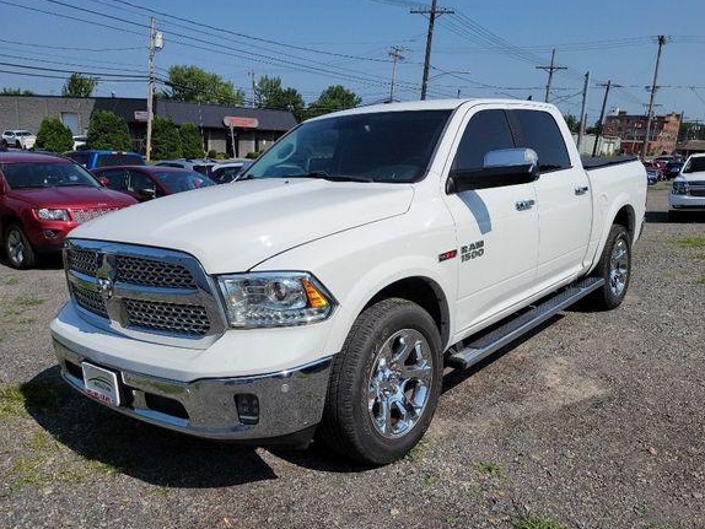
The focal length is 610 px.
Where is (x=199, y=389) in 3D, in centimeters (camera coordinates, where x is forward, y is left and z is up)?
(256, 64, -53)

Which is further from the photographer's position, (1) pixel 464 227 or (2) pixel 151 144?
(2) pixel 151 144

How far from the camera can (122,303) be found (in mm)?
2937

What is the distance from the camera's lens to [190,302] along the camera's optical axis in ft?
8.79

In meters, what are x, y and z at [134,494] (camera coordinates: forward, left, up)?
(3.00, 1.07, -1.13)

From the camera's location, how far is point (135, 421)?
3.76 meters

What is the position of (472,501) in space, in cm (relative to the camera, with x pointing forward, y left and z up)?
(288, -57, -113)

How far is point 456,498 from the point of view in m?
2.91

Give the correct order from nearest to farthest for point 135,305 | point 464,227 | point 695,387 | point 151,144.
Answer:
point 135,305, point 464,227, point 695,387, point 151,144

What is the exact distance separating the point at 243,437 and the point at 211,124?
58.0m

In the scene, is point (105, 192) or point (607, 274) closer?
point (607, 274)

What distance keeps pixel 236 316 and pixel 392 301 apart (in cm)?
85

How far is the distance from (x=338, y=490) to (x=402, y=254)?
1.21 m

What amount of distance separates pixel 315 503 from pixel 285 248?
4.03 feet

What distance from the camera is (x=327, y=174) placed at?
12.8 feet

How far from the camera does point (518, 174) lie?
140 inches

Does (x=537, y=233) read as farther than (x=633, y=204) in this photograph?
No

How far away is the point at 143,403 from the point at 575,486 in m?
2.11

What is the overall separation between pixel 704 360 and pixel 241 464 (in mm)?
3691

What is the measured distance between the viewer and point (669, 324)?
5.71 m

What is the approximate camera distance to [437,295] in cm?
339

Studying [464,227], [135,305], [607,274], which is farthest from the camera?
[607,274]

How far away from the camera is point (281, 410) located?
258cm
